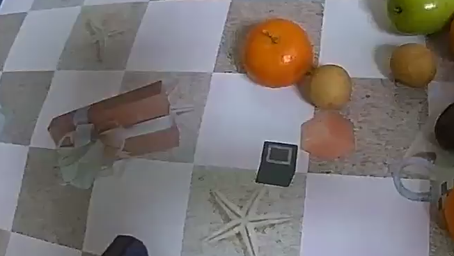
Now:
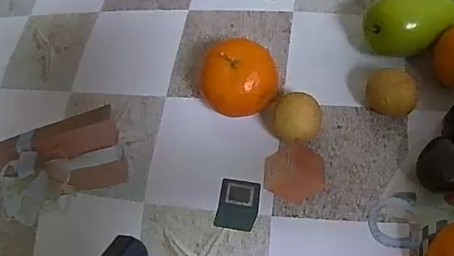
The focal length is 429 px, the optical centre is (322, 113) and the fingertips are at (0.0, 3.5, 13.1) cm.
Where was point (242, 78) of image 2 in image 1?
[281, 52]
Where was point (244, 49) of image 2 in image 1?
[282, 29]
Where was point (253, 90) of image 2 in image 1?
[291, 62]
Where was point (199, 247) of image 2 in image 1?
[242, 202]
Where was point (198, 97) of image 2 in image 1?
[241, 72]
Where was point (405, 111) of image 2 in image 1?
[425, 81]
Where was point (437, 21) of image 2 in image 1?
[452, 2]
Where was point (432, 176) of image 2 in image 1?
[449, 137]
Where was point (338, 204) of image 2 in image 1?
[366, 162]
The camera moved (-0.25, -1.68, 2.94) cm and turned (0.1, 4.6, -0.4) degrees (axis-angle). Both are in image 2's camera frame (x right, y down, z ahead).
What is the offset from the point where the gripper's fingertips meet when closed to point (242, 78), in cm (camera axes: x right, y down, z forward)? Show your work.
Same point in image 1: (281, 52)
Lens distortion: small
With the camera's turn undone = (281, 52) rotated by (-0.1, -4.6, 0.4) degrees = (246, 52)
Shift in y = 52 − 78 = -26 px
Pixels from centre = 52 − 113 = -61 px
Depth = (focal length × move down − pixels from centre × move ahead) ÷ shift = (429 × (-1.68) − (-61) × 2.94) ÷ (-26) = (-720.72 − (-179.34)) ÷ (-26) = -541.38 ÷ (-26) = 20.8 cm
Right of the camera = (x − centre x) × depth ÷ focal length = (242 − 322) × 20.8 ÷ 429 = -3.9 cm
Down from the camera = (y − centre y) × depth ÷ focal length = (78 − 113) × 20.8 ÷ 429 = -1.7 cm
Offset = (right, down, depth) − fingertips = (-3.9, -1.7, 20.8) − (0.0, 3.5, 13.1) = (-3.9, -5.2, 7.7) cm
If I closed now, would that point be between the fingertips? no
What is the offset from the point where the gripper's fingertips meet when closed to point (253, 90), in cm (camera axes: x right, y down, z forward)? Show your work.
Same point in image 1: (291, 62)
Lens distortion: small
With the camera's turn undone = (291, 62) rotated by (-0.1, -4.6, 0.4) degrees = (256, 62)
Shift in y = 62 − 90 = -28 px
Pixels from centre = 62 − 113 = -51 px
Depth = (focal length × move down − pixels from centre × move ahead) ÷ shift = (429 × (-1.68) − (-51) × 2.94) ÷ (-28) = (-720.72 − (-149.94)) ÷ (-28) = -570.78 ÷ (-28) = 20.4 cm
Right of the camera = (x − centre x) × depth ÷ focal length = (253 − 322) × 20.4 ÷ 429 = -3.3 cm
Down from the camera = (y − centre y) × depth ÷ focal length = (90 − 113) × 20.4 ÷ 429 = -1.1 cm
Offset = (right, down, depth) − fingertips = (-3.3, -1.1, 20.4) − (0.0, 3.5, 13.1) = (-3.3, -4.6, 7.3) cm
If I closed now, would that point be between the fingertips? no
